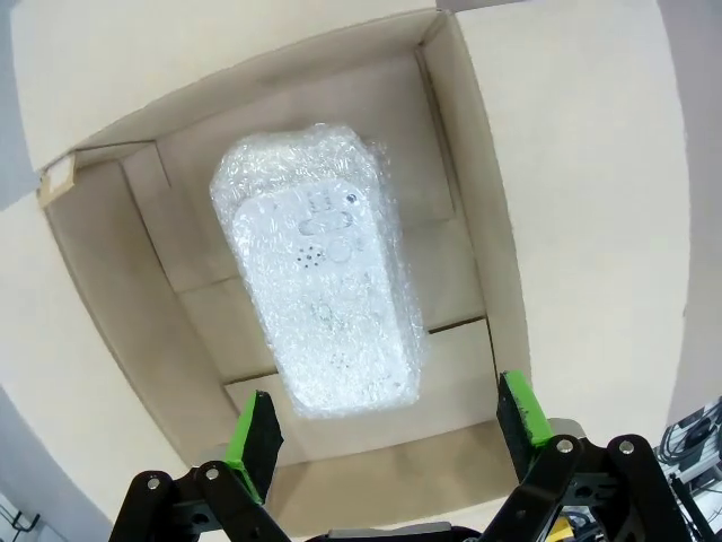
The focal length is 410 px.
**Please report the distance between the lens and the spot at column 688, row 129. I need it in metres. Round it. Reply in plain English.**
Relative to the camera, the spot at column 688, row 129 sits at a depth of 0.26 m.

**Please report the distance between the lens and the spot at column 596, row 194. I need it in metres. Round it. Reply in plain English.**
Relative to the camera, the spot at column 596, row 194 sits at a depth of 0.18 m.

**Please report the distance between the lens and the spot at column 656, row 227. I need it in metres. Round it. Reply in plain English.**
Relative to the camera, the spot at column 656, row 227 sits at a depth of 0.19 m.

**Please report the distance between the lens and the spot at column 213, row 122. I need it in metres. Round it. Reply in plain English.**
Relative to the camera, the spot at column 213, row 122 sits at a depth of 0.27 m.

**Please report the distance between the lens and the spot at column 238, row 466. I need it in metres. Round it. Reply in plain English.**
Relative to the camera, the spot at column 238, row 466 sits at a depth of 0.10 m.

